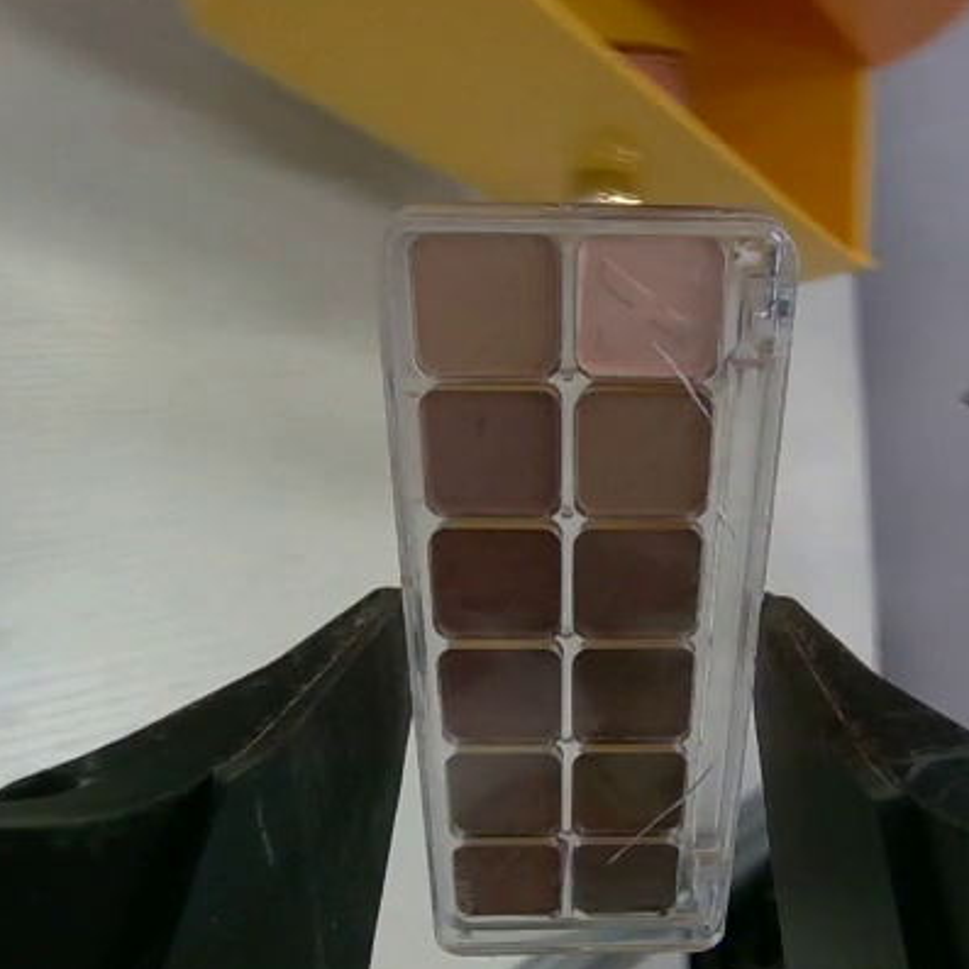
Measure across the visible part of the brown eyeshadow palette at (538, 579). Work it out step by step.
Actual size ≈ 5.2 cm
Opposite edges: (404, 578), (763, 583)
Apparent size = √((763 − 404)² + (583 − 578)²) = 359 px
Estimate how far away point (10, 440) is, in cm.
27.6
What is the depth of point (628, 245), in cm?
12.1
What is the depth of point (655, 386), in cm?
12.8
